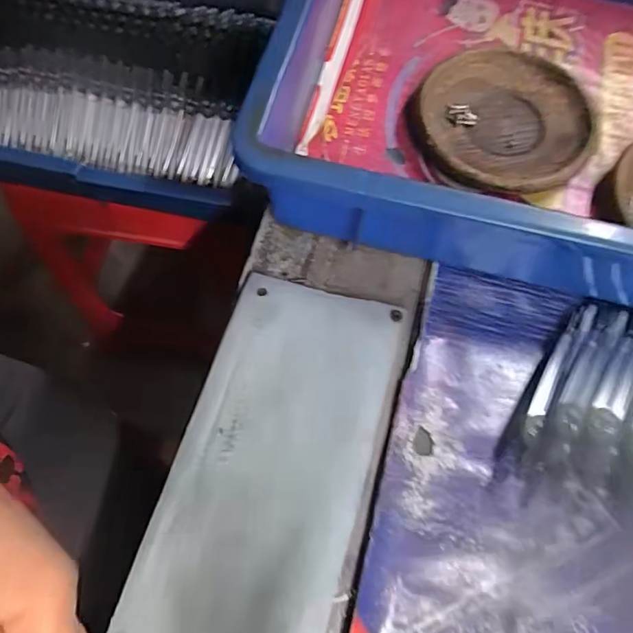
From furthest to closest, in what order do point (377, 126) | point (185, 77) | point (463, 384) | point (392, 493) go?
point (185, 77)
point (377, 126)
point (463, 384)
point (392, 493)

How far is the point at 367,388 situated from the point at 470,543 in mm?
92

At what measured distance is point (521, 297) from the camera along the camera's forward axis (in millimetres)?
303

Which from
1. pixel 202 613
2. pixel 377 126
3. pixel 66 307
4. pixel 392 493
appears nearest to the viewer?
pixel 202 613

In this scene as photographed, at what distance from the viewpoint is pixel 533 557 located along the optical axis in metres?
0.251

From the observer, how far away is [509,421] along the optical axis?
27.5 centimetres

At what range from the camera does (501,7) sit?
0.382m

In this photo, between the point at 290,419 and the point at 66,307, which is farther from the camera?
the point at 66,307

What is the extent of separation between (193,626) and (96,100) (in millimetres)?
441

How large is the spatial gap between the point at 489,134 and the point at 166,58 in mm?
359

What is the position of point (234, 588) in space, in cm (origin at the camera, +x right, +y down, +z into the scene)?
(-3.8, 12.6, 23.3)

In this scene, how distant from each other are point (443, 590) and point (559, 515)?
0.072 meters

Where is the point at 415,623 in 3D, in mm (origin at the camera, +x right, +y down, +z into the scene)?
(47, 145, 239)

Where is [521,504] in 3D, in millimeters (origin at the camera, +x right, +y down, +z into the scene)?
(106, 98, 261)

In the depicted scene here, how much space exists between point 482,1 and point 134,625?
456mm

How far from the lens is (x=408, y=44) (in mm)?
364

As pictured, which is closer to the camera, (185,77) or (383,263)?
(383,263)

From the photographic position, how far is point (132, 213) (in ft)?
1.741

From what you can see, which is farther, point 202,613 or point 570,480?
point 570,480

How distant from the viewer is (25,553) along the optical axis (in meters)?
0.186

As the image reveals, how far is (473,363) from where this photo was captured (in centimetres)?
28.7

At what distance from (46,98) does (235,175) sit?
0.620 feet

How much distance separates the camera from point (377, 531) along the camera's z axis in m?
0.249
